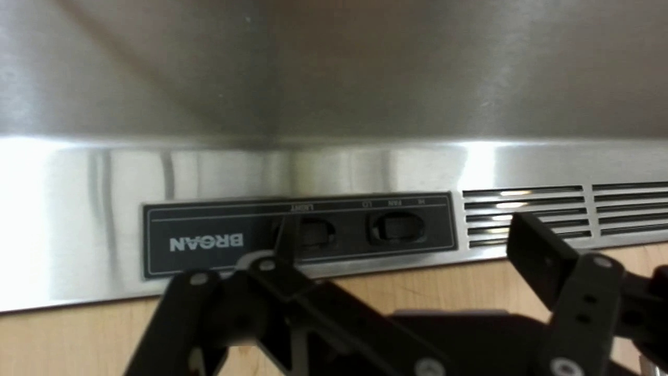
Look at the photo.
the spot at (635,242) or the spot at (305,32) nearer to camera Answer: the spot at (305,32)
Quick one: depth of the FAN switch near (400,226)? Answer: 18.2 cm
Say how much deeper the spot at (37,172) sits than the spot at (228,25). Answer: 3.4 cm
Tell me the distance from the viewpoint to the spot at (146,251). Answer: 15.5 cm
